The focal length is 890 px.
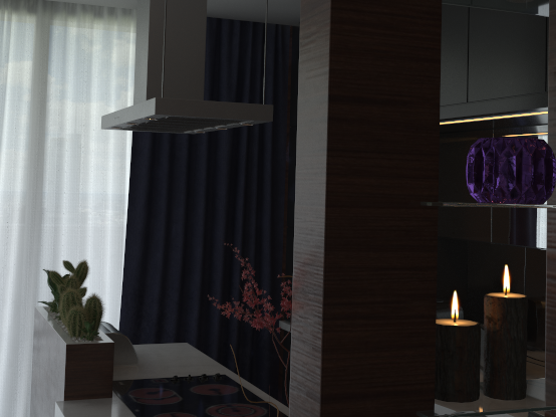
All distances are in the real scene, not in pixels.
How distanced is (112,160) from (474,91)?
7.77 feet

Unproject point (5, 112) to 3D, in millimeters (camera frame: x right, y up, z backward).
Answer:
(-1510, 535, -4909)

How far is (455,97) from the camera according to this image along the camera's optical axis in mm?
3664

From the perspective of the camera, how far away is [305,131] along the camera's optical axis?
4.16 ft

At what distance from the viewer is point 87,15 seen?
500 cm

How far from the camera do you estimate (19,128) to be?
4921 mm

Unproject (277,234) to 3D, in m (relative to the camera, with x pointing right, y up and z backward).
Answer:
(0.00, -0.16, -5.45)

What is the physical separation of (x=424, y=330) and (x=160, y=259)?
3986 mm

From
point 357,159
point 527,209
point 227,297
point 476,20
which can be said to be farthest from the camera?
point 227,297

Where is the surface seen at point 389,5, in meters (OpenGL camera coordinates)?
(0.16, 0.29, -1.23)

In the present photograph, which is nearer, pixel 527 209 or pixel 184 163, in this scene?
pixel 527 209

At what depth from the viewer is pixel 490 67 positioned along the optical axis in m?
3.43

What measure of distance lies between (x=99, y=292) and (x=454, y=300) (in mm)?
3989

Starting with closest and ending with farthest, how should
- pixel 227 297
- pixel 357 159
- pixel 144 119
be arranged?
pixel 357 159 < pixel 144 119 < pixel 227 297

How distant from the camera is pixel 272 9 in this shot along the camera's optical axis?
491cm

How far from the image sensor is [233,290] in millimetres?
5327

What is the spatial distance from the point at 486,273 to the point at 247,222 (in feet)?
4.90

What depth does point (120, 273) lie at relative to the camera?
510 centimetres

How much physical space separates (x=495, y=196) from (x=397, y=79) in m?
0.23

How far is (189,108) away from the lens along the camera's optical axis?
3.15 meters

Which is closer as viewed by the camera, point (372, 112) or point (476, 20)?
point (372, 112)

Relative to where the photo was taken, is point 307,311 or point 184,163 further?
point 184,163

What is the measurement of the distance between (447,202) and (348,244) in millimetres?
155
